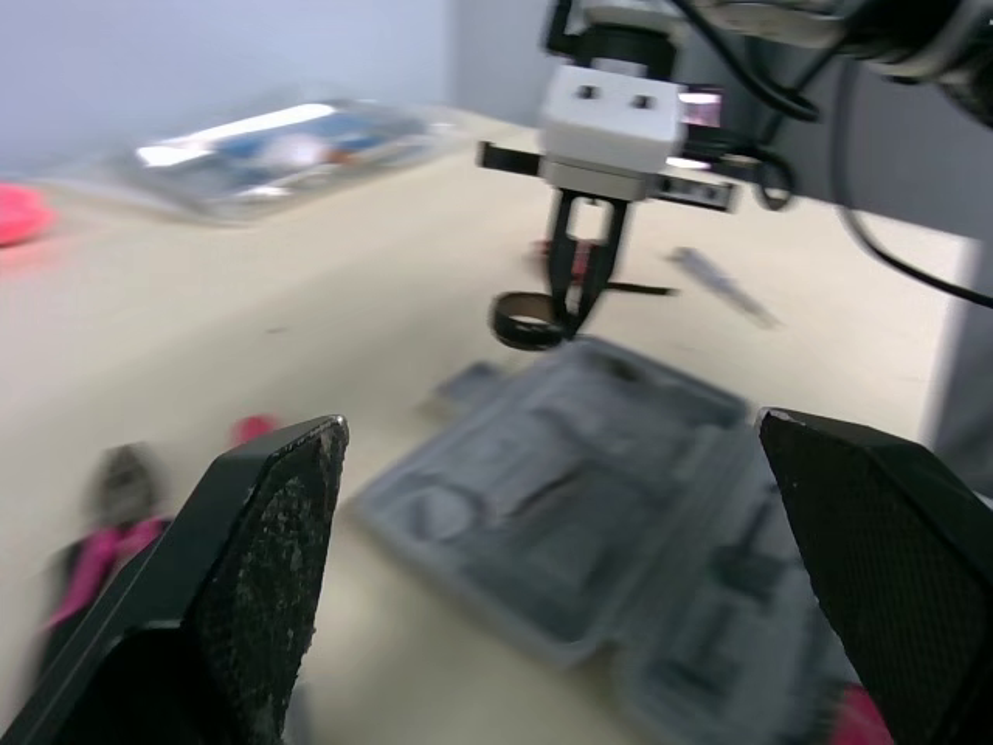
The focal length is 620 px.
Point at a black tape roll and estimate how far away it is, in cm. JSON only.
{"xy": [522, 317], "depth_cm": 31.8}
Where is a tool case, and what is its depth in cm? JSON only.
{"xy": [598, 505], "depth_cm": 27.8}
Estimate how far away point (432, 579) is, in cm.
24.4
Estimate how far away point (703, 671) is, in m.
0.21
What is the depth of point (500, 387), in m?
0.35
